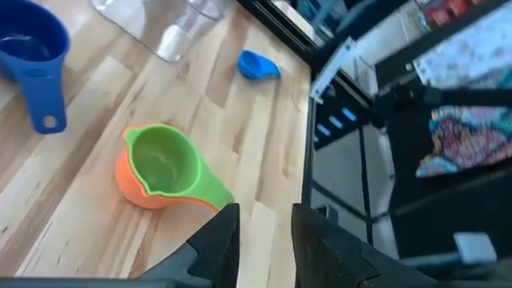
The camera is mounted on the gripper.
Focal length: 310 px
To reach the purple-blue measuring cup at (20, 31), the hand has to go left.
In the gripper's forward direction, the gap from the tips to the purple-blue measuring cup at (20, 31) measures 25.3cm.
Seen from the wrist camera, the purple-blue measuring cup at (20, 31) sits off the gripper axis vertically, at 7.7cm up.
